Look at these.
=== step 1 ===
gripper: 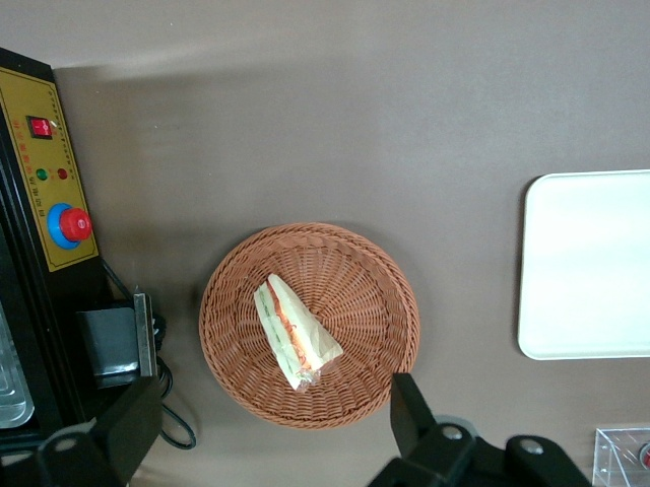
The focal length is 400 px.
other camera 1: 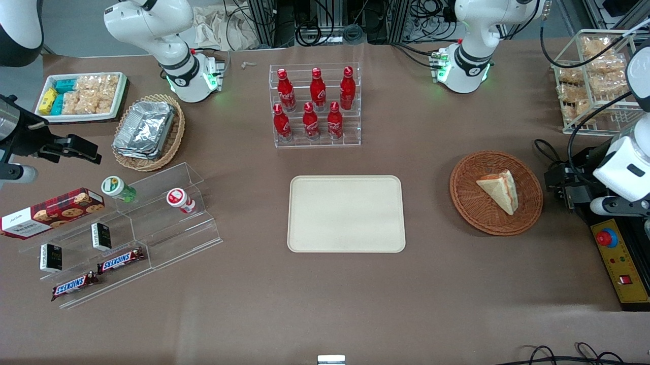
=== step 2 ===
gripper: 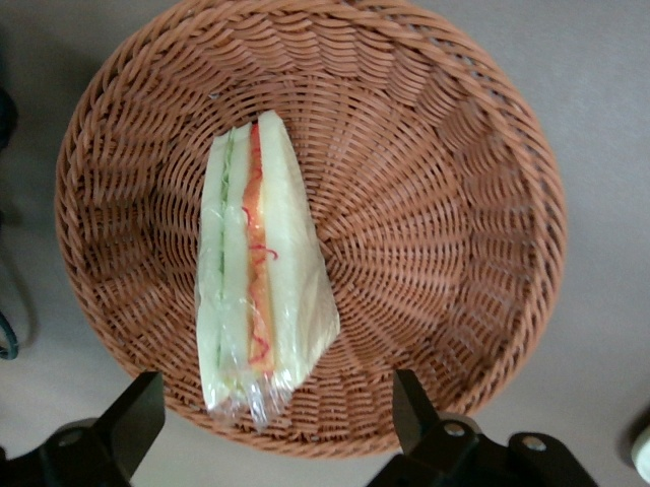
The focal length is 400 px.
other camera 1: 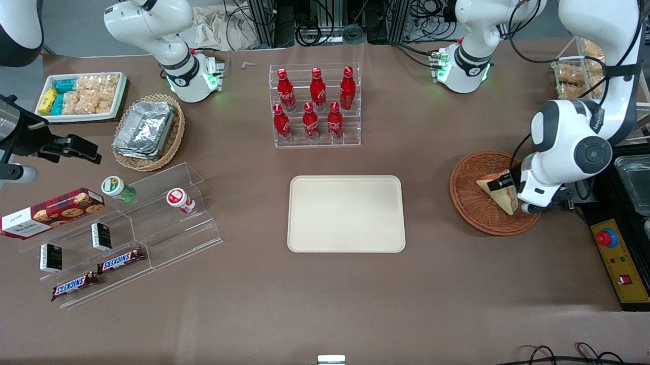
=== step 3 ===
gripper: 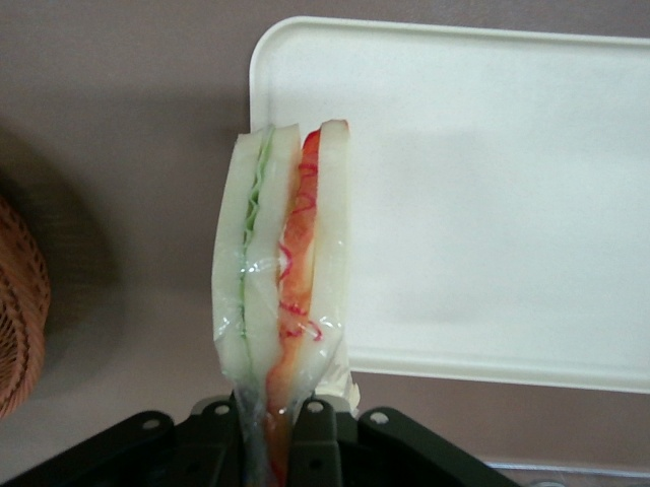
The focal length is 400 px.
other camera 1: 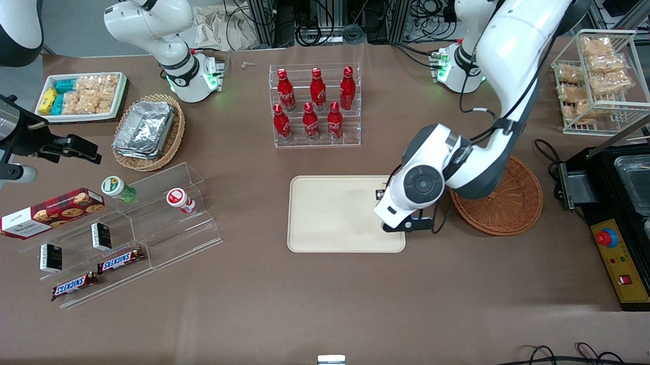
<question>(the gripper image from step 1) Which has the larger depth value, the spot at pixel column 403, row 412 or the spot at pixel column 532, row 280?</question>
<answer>the spot at pixel column 532, row 280</answer>
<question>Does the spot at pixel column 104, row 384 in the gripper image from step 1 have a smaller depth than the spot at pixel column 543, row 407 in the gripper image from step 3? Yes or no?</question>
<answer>no</answer>
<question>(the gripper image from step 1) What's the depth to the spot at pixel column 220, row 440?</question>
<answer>62cm</answer>
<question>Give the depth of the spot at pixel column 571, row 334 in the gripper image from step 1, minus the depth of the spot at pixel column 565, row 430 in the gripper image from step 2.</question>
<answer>25cm</answer>
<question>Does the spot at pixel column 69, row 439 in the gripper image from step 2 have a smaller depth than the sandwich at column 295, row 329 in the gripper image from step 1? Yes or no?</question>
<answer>yes</answer>
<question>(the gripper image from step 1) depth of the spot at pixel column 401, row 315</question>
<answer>52cm</answer>
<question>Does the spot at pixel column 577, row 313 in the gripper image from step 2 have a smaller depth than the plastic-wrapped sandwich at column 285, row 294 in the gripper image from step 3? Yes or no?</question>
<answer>no</answer>
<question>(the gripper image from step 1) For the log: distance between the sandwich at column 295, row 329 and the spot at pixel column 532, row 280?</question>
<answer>34cm</answer>
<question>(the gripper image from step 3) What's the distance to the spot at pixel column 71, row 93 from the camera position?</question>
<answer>27cm</answer>
